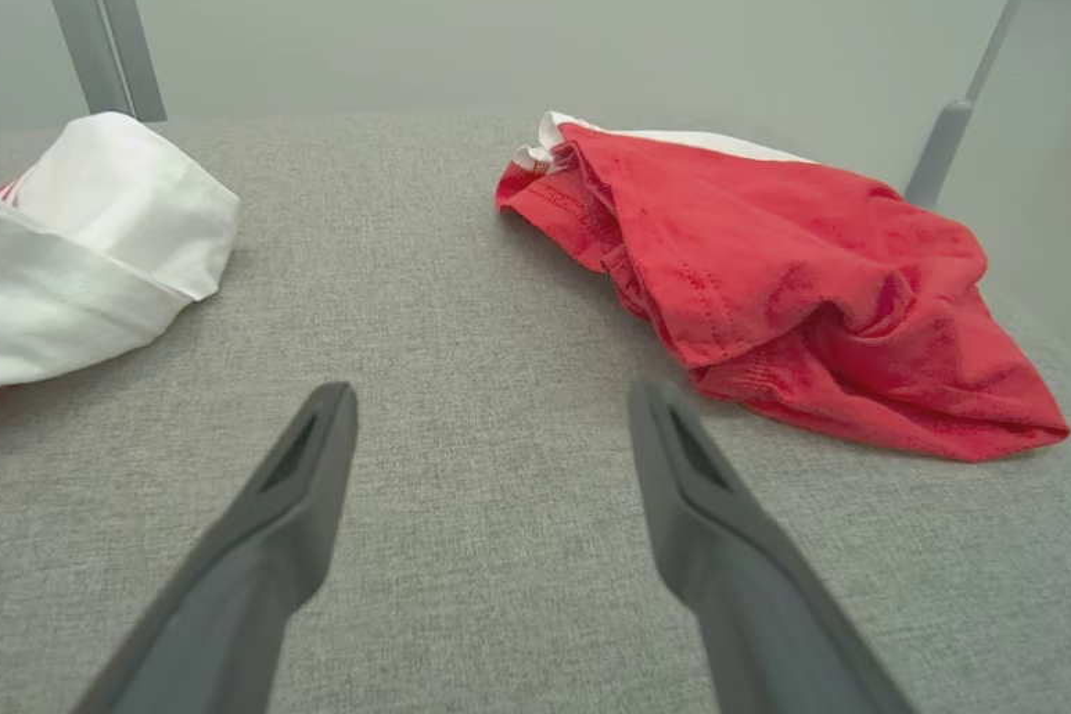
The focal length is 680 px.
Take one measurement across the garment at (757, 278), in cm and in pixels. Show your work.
Physical size ≈ 19.8 cm
Edge pixels: (496, 196), (1031, 364)
Size in pixels = sqrt((1031 - 496)^2 + (364 - 196)^2) = 561 px
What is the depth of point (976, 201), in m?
1.662
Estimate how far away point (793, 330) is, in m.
0.208
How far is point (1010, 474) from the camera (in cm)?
21.4
